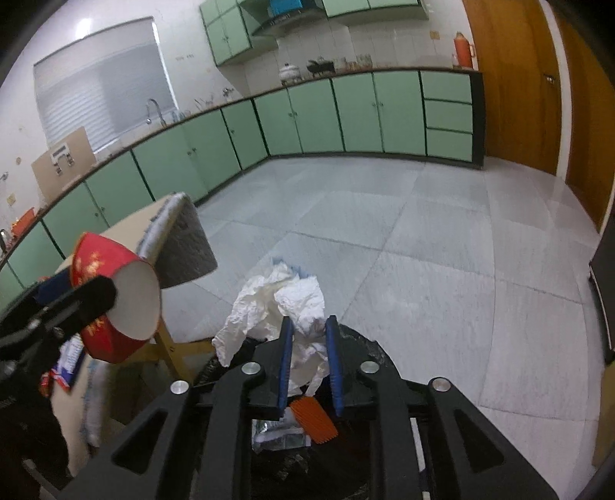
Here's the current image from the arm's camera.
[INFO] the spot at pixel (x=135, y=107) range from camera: 144.6 cm.
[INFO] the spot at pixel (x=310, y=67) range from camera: 164.0 cm.
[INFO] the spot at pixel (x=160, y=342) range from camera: 38.6 cm.
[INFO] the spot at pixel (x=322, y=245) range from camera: 106.1 cm.
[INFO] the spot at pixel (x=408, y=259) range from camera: 86.9 cm.
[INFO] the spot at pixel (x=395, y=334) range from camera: 65.2 cm.
